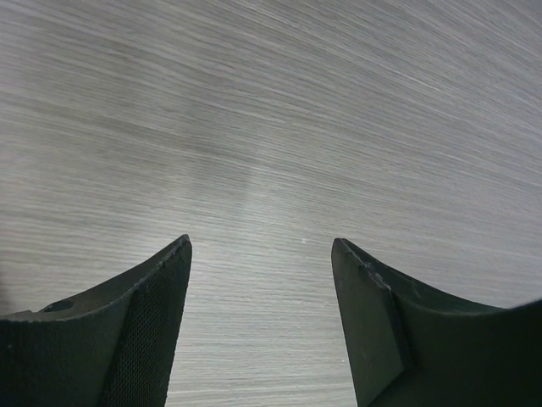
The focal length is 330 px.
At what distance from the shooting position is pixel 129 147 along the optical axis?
0.708 feet

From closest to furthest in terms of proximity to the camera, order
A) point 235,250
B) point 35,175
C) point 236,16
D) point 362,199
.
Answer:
point 35,175
point 236,16
point 235,250
point 362,199

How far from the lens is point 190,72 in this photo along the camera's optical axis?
219 mm

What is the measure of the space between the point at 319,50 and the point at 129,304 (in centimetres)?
22.8

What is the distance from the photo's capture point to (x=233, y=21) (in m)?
0.221

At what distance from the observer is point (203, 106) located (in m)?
0.227

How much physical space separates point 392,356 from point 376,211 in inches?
9.16

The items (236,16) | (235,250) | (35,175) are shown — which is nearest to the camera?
(35,175)

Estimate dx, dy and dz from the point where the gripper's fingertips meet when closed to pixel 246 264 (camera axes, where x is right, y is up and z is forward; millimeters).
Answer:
(-17, -29, 118)

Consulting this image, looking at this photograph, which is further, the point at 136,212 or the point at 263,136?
the point at 263,136

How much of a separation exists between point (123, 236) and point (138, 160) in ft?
0.174

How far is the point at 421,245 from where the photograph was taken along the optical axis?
333 mm

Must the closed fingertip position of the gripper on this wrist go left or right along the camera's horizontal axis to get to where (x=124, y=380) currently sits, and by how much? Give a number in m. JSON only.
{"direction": "left", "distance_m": 0.032}

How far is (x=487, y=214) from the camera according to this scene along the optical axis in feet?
1.177

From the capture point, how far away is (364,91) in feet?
0.882

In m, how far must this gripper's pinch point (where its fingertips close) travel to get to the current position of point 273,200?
0.116

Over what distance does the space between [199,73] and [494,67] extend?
0.281 metres

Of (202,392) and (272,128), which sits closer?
(272,128)

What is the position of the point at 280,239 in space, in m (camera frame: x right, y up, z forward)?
(0.007, -0.028, 0.273)

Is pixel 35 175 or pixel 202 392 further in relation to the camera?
pixel 202 392

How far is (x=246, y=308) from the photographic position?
0.277 metres

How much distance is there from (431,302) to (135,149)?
7.81 inches

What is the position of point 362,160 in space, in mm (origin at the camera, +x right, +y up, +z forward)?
(78, 38, 284)

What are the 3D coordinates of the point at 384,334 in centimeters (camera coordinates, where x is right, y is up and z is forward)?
(2.9, -3.4, 8.7)

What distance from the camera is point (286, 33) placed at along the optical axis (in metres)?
0.236

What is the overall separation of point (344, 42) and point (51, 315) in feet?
0.843

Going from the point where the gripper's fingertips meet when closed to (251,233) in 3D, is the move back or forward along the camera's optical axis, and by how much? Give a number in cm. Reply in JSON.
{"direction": "forward", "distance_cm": 11.3}
